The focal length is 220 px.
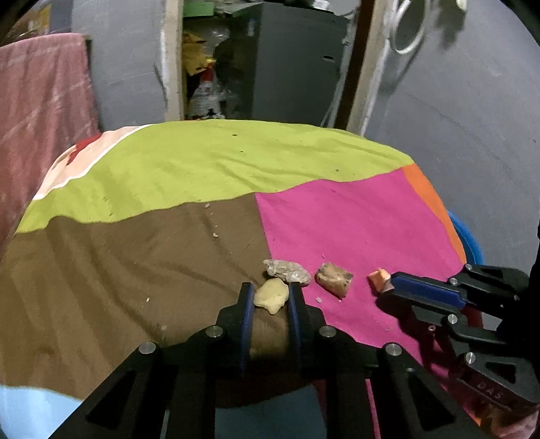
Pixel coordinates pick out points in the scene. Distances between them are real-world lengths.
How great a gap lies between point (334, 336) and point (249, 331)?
35 millimetres

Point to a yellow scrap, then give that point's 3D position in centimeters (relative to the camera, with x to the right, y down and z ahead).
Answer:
[272,297], at (0.1, 4.0, 10.9)

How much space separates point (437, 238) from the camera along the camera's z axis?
0.156 meters

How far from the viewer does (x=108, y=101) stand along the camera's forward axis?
16.81 inches

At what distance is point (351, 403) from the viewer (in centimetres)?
4.1

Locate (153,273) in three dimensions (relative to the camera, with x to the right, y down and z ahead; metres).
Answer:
(-0.070, 0.032, 0.117)

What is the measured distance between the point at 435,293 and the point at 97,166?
1.058 feet

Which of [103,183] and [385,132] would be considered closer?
[103,183]

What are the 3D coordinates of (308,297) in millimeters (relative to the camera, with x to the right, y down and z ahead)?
(22, 44, 118)

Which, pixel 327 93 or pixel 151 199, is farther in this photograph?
pixel 327 93

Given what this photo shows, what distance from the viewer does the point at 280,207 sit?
0.554 feet

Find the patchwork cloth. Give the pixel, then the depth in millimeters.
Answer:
[339, 225], 159 millimeters

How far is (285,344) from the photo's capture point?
0.315 ft

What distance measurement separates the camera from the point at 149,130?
0.777 feet

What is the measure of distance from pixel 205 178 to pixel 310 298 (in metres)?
0.131

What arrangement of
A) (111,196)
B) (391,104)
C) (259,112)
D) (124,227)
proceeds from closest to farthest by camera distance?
(124,227) < (111,196) < (391,104) < (259,112)

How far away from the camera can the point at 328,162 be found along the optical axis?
0.706 ft

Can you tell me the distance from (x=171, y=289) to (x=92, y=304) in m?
0.053

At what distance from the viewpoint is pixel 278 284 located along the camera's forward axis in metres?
0.116
